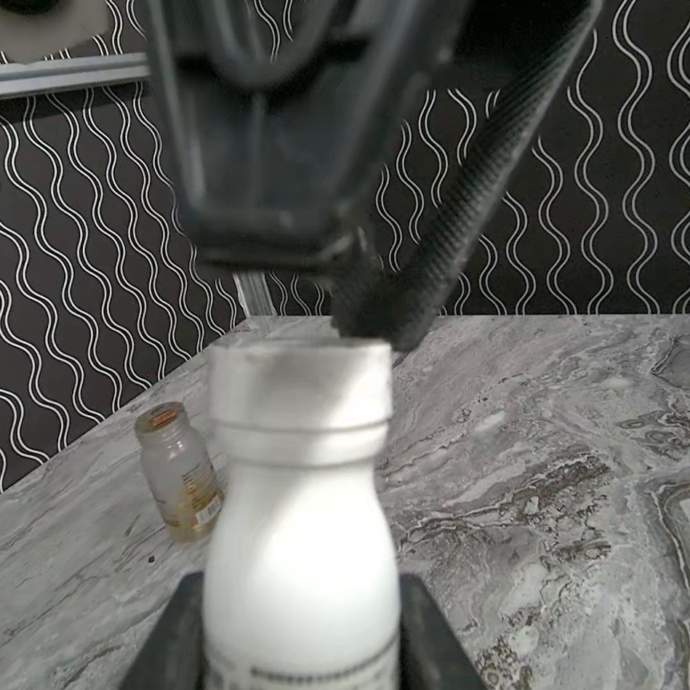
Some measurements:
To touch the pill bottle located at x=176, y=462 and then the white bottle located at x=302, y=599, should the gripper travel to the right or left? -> right
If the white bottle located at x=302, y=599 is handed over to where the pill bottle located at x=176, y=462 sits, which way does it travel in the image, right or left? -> left
